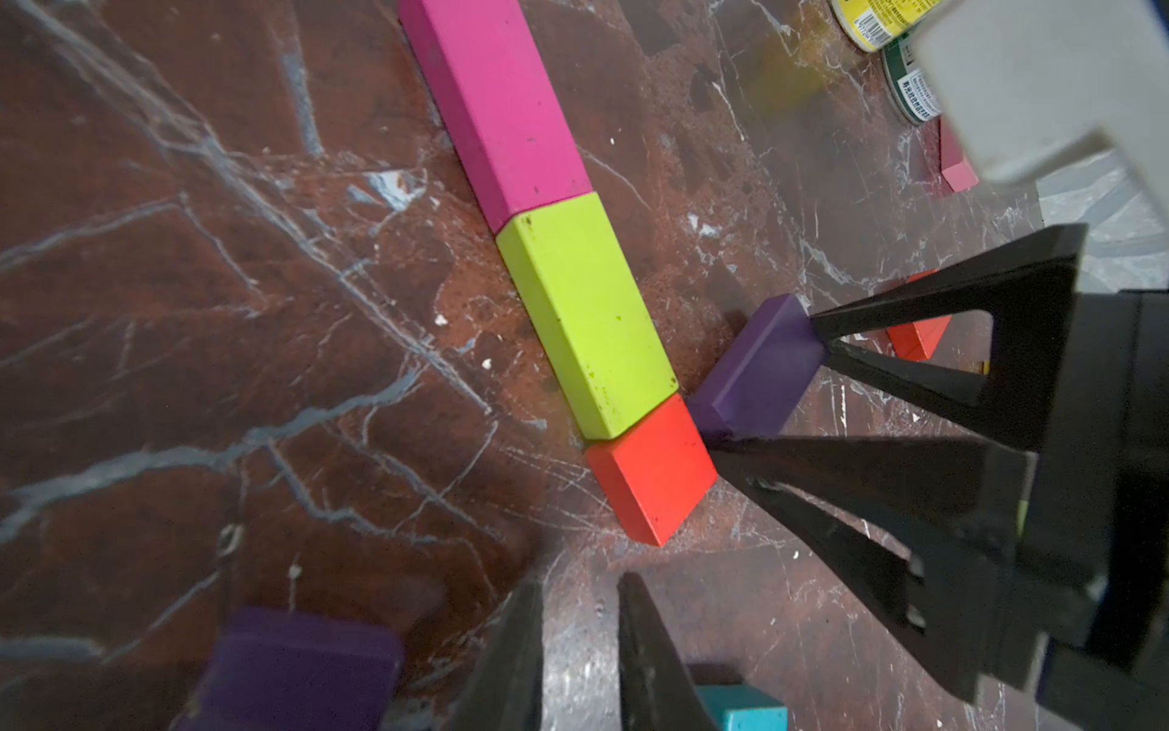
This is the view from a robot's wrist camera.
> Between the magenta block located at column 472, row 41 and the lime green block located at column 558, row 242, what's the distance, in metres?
My estimate is 0.051m.
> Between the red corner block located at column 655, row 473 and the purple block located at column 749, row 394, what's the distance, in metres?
My estimate is 0.048m.
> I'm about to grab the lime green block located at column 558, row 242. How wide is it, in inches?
Around 1.2in across.
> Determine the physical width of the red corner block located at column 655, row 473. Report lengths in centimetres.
I'd put it at 3.3cm.
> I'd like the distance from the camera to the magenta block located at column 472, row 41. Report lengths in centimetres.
Roughly 10.3cm from the viewpoint.
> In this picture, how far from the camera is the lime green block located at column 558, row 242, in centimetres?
The lime green block located at column 558, row 242 sits about 10.8cm away.
